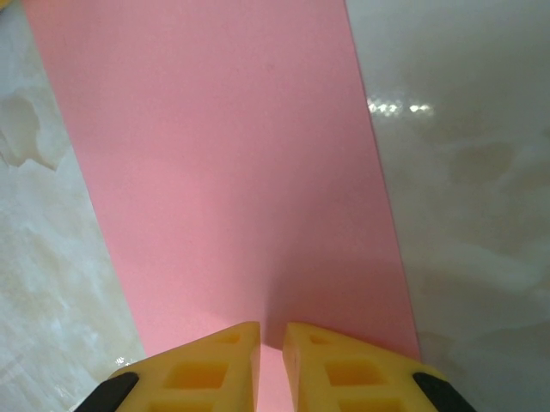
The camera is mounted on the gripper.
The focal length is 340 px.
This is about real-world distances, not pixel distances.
What's the spatial distance between the spot at pixel (278,396) and the spot at pixel (388,154)?

7.7 centimetres.

What depth would a depth sensor at the camera report for the spot at pixel (378,61)?

6.0 centimetres.

Depth to the spot at pixel (424,272), please.

6.7 centimetres.

Would you say the spot at pixel (278,396) sits under 5 centimetres away from the camera?

No.

Give the 3D distance separating the spot at pixel (424,272) and the spot at pixel (177,27).

7.6 centimetres.

